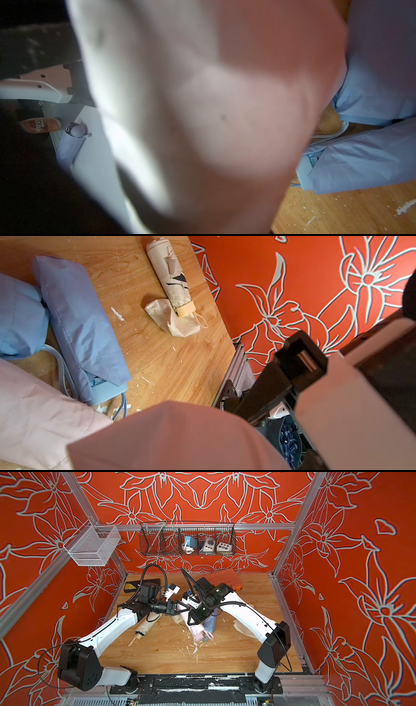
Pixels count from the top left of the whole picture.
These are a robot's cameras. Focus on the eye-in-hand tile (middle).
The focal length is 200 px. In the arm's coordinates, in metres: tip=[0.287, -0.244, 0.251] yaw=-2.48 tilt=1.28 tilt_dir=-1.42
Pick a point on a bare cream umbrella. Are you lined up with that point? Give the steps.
Bare cream umbrella: pixel (170, 277)
Where the gripper would land, going straight down: (33, 464)
Offset right in the picture ≈ 0.113 m
Offset up in the picture ≈ 0.334 m
Picture right, in the arm's axes = (cos(yaw), sin(yaw)) = (cos(-2.48), sin(-2.48)) = (-0.789, -0.614)
Picture up, in the arm's axes = (-sin(yaw), cos(yaw)) = (0.614, -0.789)
Move = offset right × picture right + offset up × picture up = 0.113 × (-0.789, -0.614) + 0.334 × (0.614, -0.789) = (0.116, -0.333) m
Goal = tip + move = (0.287, -0.244) + (0.116, -0.333) = (0.403, -0.577) m
Distance to move = √(0.116² + (-0.333)²) = 0.353 m
Lined up (within 0.02 m)? 0.353 ≥ 0.02, so no
